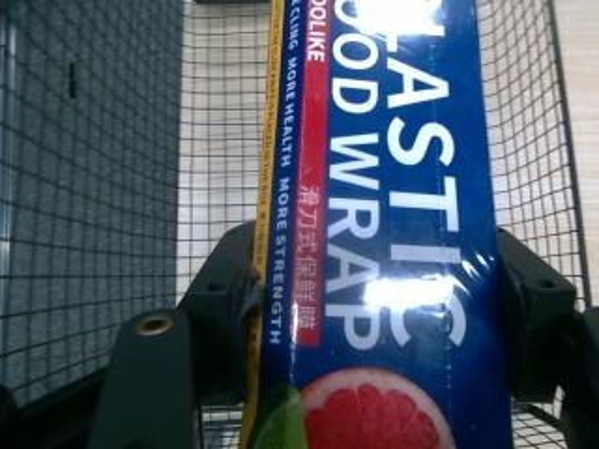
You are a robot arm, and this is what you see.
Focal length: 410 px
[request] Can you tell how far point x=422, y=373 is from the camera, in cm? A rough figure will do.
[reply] 8 centimeters
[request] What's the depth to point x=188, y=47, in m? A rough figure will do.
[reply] 0.38 meters
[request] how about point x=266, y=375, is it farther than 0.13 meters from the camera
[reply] no
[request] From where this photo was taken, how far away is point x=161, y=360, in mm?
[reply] 62 millimeters
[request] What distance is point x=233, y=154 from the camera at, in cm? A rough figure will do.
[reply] 36 centimeters
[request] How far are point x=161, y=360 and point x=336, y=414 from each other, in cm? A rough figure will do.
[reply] 3 centimeters
